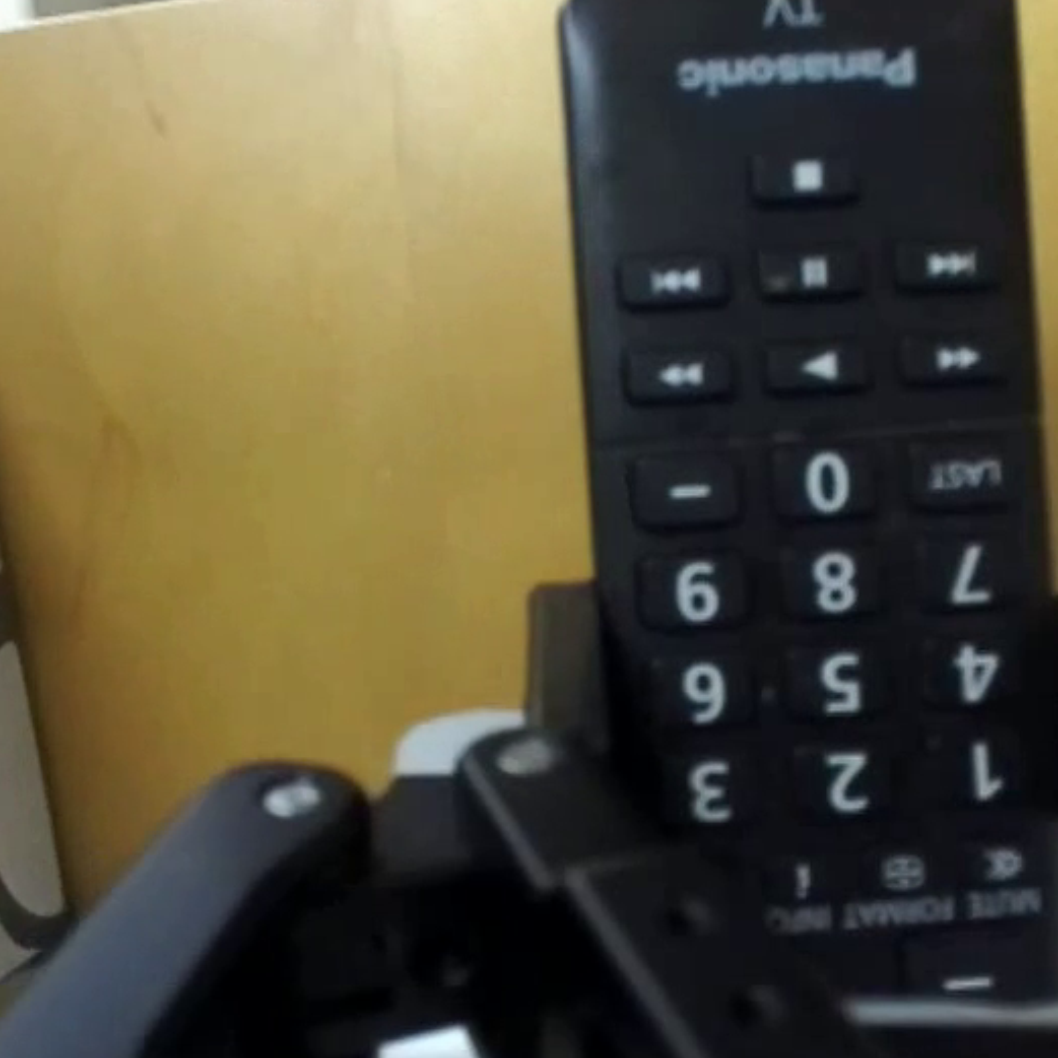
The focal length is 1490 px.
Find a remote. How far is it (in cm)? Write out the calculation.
Pixel: (790, 63)
Opposite edges: (591, 485), (1041, 457)
Apparent size = sqrt((1041 - 591)**2 + (485 - 457)**2) = 451 px
True size ~ 4.9 cm
Depth = focal length * true size / apparent size = 1490 * 4.9 / 451 = 16.2 cm
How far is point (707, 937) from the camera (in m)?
0.094
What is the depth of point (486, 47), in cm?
23.6
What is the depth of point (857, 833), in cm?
16.0
